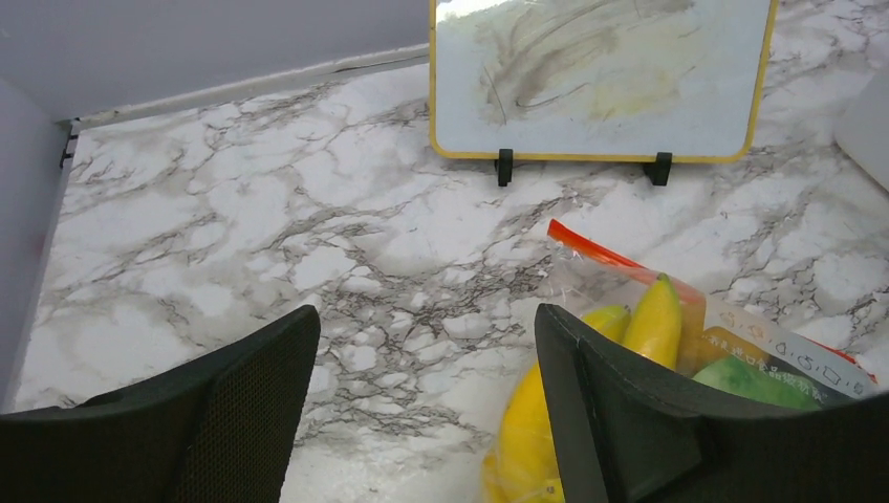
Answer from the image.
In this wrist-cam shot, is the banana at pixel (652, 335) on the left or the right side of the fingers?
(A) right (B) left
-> A
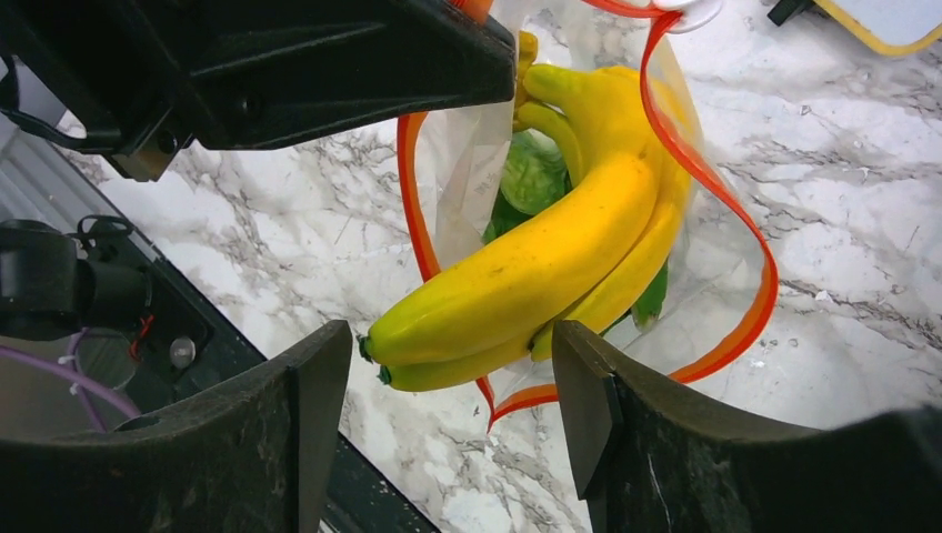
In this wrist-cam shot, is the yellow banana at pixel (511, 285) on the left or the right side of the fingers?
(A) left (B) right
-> B
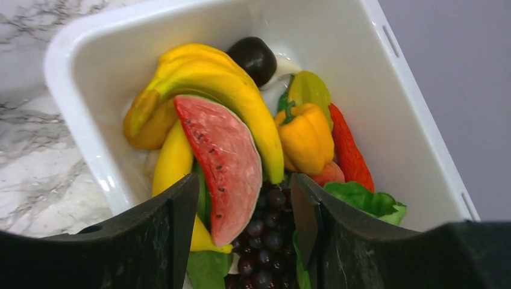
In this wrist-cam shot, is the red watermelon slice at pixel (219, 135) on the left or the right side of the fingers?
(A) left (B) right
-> A
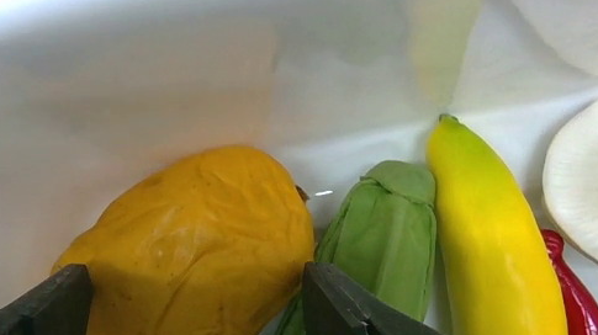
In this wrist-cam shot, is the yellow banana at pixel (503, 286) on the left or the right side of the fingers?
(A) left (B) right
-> B
